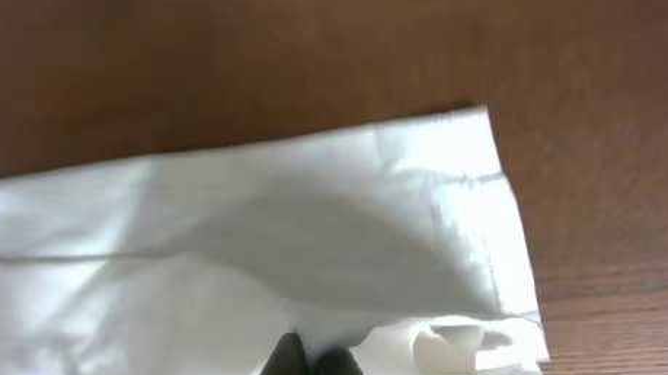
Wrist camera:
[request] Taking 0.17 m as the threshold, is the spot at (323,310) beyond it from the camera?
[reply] Yep
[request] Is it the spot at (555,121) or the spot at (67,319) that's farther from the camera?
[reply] Of the spot at (555,121) and the spot at (67,319), the one with the larger depth is the spot at (67,319).
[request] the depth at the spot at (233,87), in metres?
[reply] In this image, the depth of the spot at (233,87) is roughly 0.301 m.
